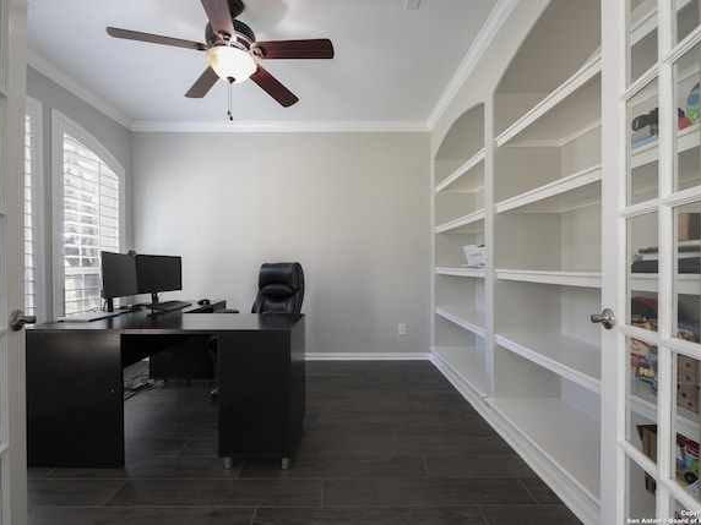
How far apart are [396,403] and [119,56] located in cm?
356

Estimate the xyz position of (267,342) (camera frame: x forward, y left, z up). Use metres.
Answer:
(1.69, 0.46, -0.44)

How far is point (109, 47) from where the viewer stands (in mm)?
2295

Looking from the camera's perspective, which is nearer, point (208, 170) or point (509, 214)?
point (509, 214)

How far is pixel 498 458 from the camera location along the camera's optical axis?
6.10ft

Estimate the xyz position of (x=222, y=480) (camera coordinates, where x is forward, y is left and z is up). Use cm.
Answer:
(163, 69, -116)

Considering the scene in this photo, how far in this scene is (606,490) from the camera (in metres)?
1.14

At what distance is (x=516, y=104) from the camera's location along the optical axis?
7.23 feet

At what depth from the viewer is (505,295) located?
2220 millimetres

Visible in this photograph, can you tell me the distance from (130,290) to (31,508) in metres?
1.36

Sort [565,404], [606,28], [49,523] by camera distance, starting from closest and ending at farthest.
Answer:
[606,28] < [49,523] < [565,404]

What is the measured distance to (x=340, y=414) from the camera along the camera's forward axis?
2.33 m

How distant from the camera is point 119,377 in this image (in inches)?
66.4

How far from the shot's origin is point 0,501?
915 mm

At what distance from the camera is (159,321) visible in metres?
1.95

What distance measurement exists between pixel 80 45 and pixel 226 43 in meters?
1.46

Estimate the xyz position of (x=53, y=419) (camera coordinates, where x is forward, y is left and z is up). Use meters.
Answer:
(1.68, 1.66, -0.88)

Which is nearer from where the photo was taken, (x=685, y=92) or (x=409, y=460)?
(x=685, y=92)

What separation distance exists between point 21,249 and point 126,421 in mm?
1766

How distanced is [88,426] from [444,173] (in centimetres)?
371

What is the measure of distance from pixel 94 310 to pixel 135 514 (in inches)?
83.4

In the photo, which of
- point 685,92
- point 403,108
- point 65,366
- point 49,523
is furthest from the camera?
point 403,108

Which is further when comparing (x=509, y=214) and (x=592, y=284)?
(x=509, y=214)
